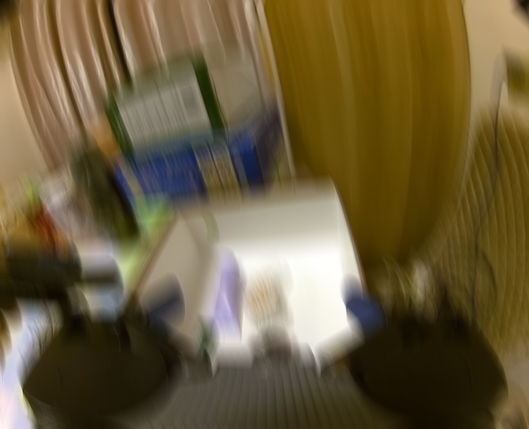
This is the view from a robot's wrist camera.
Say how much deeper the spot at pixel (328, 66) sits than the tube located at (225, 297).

It's 8.6 cm farther away.

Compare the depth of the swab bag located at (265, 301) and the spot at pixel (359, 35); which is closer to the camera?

Going with the swab bag located at (265, 301).

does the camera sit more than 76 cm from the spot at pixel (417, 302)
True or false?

False

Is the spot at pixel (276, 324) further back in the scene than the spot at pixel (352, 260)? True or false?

True

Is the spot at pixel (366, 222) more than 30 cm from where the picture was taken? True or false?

True

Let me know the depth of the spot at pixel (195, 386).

Approximately 4.6 cm.

